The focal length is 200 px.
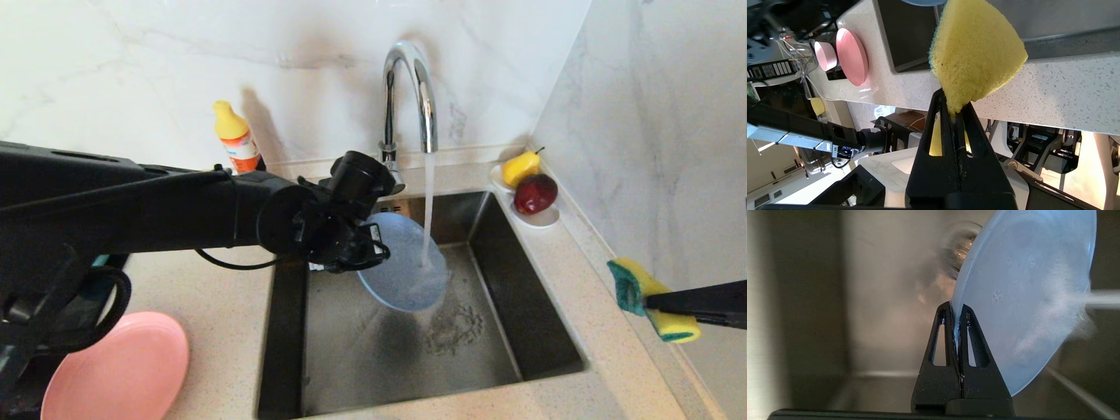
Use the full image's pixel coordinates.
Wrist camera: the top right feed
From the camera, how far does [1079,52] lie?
27.8 cm

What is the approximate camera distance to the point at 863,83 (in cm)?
68.9

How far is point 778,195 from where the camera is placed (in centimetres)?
289.9

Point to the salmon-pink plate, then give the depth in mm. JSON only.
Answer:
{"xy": [852, 61], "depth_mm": 716}

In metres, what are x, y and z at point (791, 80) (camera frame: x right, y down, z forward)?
(-0.869, -0.151, 1.210)

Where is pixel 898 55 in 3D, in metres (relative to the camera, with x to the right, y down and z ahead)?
(-0.104, -0.147, 0.598)

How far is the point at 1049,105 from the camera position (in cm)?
30.1

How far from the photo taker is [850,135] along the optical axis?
2.046 feet

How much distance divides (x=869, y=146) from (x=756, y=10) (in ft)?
1.627

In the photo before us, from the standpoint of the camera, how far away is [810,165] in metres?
1.278

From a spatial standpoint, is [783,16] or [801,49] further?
[801,49]

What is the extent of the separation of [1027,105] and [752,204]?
3.901 m

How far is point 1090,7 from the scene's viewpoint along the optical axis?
384 mm

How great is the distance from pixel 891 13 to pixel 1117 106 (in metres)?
0.550

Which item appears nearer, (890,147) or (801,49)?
(890,147)

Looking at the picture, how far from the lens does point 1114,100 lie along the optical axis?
0.806 feet

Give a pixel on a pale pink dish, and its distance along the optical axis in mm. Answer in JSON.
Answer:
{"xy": [824, 55], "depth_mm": 802}

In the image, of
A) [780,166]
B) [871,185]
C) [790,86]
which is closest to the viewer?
[871,185]

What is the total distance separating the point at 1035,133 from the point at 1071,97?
82.6 centimetres
